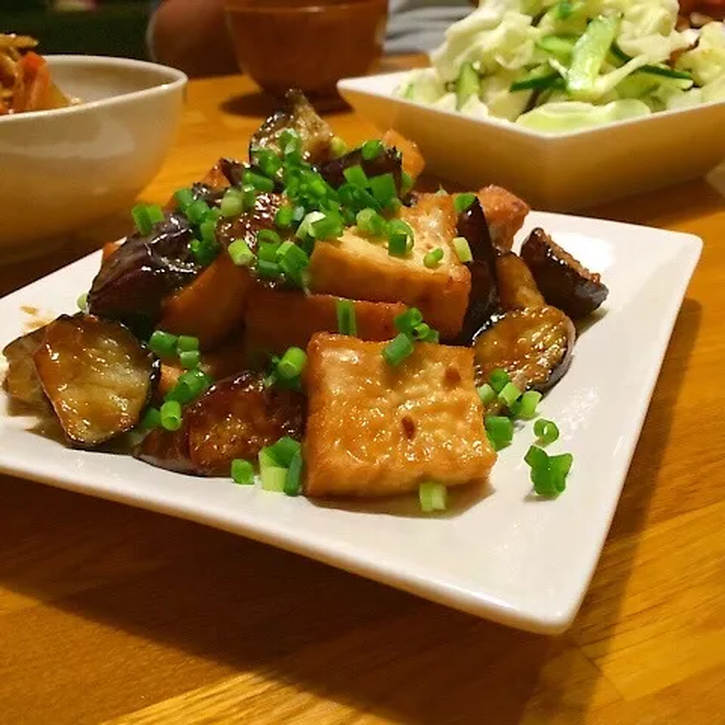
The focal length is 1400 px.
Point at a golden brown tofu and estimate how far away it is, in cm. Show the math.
Position in the image: (391, 419)
Edge pixels: (308, 410), (484, 429)
Apparent size = √((484 - 308)² + (429 - 410)²) = 177 px
Actual size ≈ 4.1 cm
Distance = focal length × actual size / apparent size = 1400 × 4.1 / 177 = 32.4 cm
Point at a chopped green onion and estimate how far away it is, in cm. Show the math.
Position in the image: (293, 475)
Edge pixels: (290, 494), (298, 449)
Apparent size = √((298 - 290)² + (494 - 449)²) = 46 px
Actual size ≈ 1.1 cm
Distance = focal length × actual size / apparent size = 1400 × 1.1 / 46 = 33.5 cm
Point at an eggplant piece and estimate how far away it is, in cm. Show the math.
Position in the image: (478, 272)
Edge pixels: (472, 342), (476, 198)
Apparent size = √((476 - 472)² + (342 - 198)²) = 144 px
Actual size ≈ 3.9 cm
Distance = focal length × actual size / apparent size = 1400 × 3.9 / 144 = 37.9 cm
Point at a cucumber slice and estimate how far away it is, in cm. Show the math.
Position in the image: (591, 56)
Edge pixels: (573, 97), (607, 17)
Apparent size = √((607 - 573)² + (97 - 17)²) = 87 px
Actual size ≈ 3.5 cm
Distance = focal length × actual size / apparent size = 1400 × 3.5 / 87 = 56.3 cm
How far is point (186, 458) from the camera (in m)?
0.33
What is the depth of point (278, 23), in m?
0.69
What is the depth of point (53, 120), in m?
0.44
